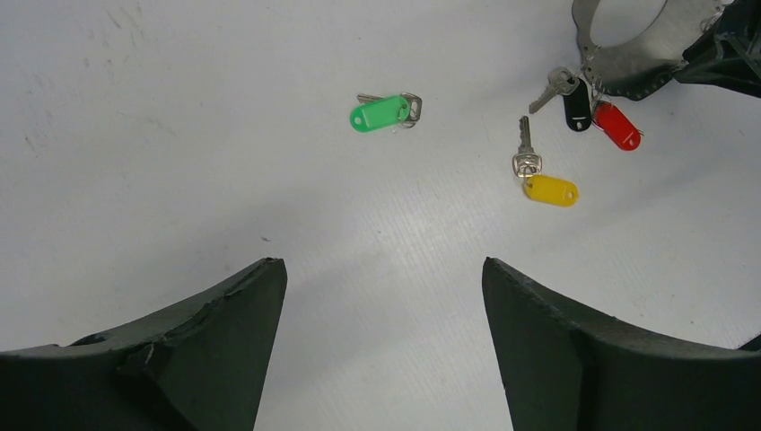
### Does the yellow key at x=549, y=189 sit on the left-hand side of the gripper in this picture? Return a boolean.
False

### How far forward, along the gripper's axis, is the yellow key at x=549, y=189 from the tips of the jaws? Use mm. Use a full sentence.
The along-axis distance from the fingertips to the yellow key at x=549, y=189 works out to 149 mm.

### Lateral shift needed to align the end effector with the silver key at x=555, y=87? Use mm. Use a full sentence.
The left/right gap between the gripper fingers and the silver key at x=555, y=87 measures 148 mm right.

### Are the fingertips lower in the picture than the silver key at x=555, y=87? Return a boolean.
True.

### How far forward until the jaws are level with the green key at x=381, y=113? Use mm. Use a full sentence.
The remaining forward travel before the fingers are even with the green key at x=381, y=113 is 186 mm.

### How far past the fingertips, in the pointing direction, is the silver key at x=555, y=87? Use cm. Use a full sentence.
Along the gripper's pointing direction, the silver key at x=555, y=87 lies ahead of the fingertips by 22.4 cm.

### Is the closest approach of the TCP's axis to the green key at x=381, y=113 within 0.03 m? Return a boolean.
False

